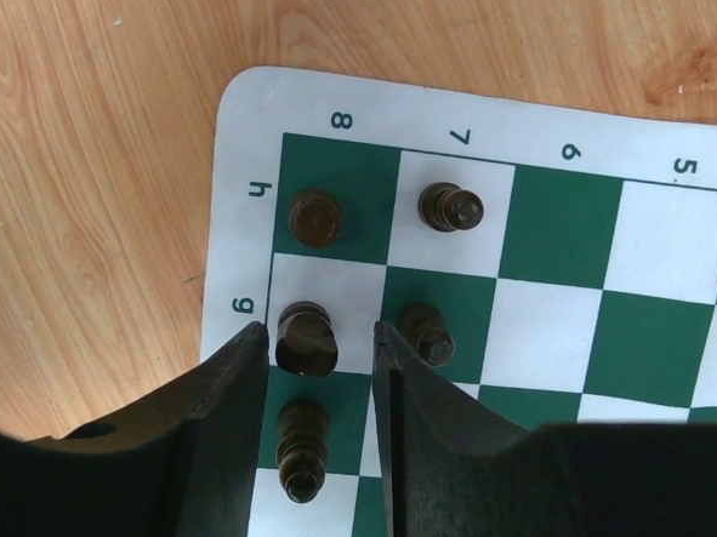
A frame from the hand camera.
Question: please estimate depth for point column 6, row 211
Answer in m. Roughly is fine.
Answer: around 0.16m

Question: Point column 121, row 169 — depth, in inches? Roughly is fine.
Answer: around 6in

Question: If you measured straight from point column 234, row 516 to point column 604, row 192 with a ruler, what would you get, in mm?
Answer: around 146mm

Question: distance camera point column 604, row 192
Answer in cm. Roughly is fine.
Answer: around 17cm

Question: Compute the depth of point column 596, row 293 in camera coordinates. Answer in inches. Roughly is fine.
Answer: around 7in

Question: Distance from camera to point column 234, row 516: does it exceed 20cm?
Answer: no

